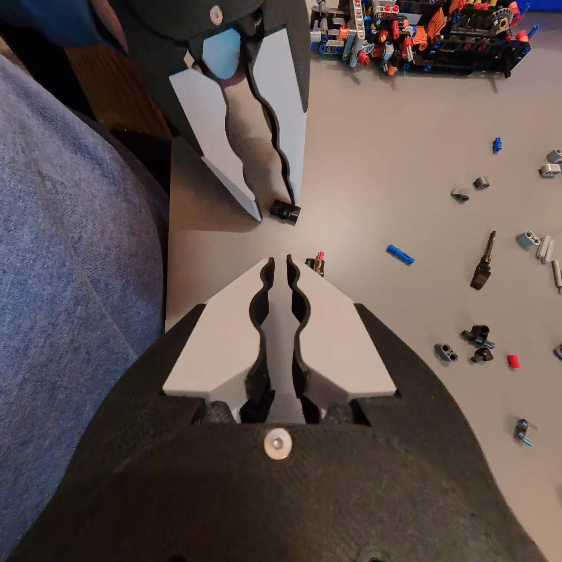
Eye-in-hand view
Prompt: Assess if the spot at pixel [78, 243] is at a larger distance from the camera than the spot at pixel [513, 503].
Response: No.

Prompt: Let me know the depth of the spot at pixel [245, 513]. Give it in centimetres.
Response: 4.1

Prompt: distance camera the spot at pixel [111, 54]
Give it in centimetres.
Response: 42.6

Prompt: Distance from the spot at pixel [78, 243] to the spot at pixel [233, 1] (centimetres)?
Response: 14.3

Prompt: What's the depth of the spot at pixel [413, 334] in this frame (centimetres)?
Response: 18.8

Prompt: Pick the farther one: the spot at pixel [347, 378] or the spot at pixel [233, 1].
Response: spot at pixel [233, 1]

